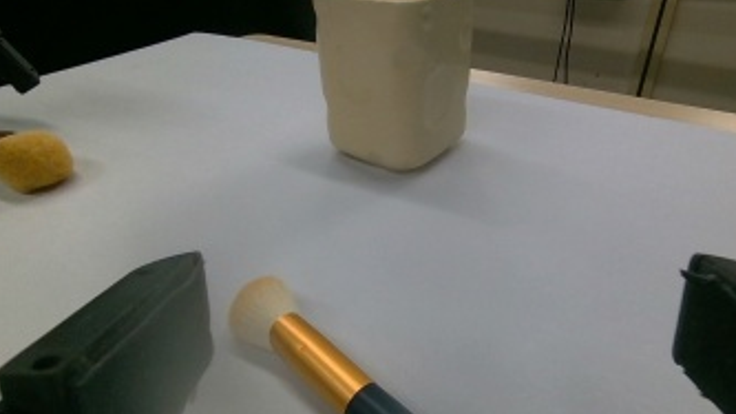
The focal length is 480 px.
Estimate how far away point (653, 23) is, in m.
1.28
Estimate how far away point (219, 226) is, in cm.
28.0
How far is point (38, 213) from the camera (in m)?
0.30
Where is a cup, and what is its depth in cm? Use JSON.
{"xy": [394, 65], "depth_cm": 27.4}
